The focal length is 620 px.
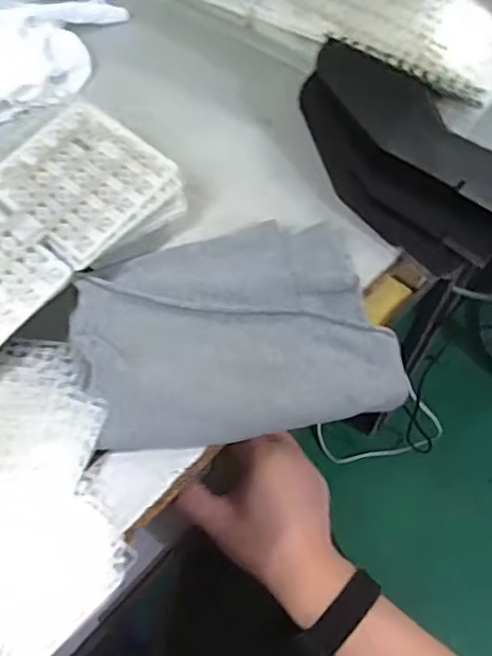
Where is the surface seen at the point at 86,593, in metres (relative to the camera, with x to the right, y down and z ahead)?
(-0.074, 0.123, 0.279)

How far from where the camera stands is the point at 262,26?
42.1cm

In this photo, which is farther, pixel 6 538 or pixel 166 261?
pixel 166 261

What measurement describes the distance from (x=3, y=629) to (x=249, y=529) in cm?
17.7

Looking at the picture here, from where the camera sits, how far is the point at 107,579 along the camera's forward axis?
11.10 inches

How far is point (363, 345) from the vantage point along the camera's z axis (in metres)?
0.346

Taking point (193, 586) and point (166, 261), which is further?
point (193, 586)

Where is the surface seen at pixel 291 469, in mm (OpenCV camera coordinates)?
(31, 97, 418)

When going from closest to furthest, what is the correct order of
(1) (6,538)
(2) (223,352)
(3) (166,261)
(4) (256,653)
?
(1) (6,538) → (2) (223,352) → (3) (166,261) → (4) (256,653)

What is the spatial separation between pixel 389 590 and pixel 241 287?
1.214m

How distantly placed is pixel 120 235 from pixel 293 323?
0.109 meters

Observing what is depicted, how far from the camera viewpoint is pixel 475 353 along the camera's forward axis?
4.230 ft

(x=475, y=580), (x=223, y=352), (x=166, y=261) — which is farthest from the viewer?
(x=475, y=580)

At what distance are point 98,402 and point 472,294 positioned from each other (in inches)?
21.41

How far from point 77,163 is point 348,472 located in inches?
44.78

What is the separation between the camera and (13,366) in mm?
335

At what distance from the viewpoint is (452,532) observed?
49.49 inches

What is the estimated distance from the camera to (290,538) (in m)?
0.405

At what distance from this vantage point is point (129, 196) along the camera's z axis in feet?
1.191

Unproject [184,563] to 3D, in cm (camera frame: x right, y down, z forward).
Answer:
(-6.3, 24.0, 61.4)

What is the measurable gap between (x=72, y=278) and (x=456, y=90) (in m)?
0.247

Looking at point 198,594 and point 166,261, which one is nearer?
point 166,261

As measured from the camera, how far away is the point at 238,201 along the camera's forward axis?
0.399 meters
